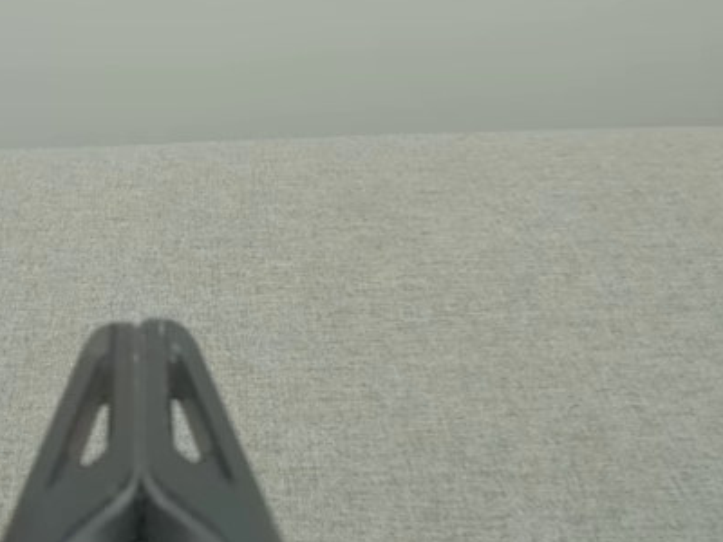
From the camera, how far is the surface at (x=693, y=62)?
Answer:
0.714 metres
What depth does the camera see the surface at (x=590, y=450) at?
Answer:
0.297 metres
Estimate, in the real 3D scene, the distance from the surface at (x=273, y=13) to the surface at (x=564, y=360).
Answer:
0.409 metres
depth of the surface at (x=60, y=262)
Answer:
0.351 metres
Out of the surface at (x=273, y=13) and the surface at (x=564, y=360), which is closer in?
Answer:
The surface at (x=564, y=360)
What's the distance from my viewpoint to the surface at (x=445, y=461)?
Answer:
0.288 metres
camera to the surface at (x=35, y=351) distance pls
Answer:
0.306 metres
